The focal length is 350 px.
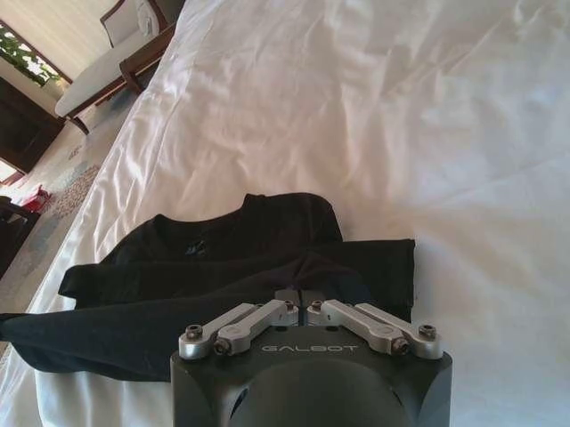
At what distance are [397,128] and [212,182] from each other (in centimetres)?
29.8

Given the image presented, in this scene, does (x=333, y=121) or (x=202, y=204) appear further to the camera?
(x=202, y=204)

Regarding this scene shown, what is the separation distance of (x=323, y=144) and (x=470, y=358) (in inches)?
12.22

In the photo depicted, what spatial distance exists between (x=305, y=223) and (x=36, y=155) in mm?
5102

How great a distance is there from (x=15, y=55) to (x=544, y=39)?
5914 mm

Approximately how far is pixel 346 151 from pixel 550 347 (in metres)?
0.288

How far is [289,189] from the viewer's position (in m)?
0.456

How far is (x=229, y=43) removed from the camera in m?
0.890

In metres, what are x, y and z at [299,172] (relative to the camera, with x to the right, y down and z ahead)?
(0.026, -0.059, 0.465)

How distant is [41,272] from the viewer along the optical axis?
7.709ft

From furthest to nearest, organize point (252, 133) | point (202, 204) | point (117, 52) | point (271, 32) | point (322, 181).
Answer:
point (117, 52)
point (271, 32)
point (252, 133)
point (202, 204)
point (322, 181)

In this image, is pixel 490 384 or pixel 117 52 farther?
pixel 117 52

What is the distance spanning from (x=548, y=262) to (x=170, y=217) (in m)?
0.488

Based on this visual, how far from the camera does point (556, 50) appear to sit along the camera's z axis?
0.326m

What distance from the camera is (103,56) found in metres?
3.583

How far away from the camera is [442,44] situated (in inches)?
17.58

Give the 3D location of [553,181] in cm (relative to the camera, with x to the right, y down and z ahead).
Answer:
(22.0, -2.8, 27.8)

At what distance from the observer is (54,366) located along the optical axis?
0.416 metres

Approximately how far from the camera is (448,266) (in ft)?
0.956

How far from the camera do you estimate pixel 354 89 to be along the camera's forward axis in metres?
0.507

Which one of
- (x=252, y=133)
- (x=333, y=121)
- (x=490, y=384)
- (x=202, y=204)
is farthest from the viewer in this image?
(x=252, y=133)

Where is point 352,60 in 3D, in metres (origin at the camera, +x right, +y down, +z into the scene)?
(0.114, -0.247, 0.550)
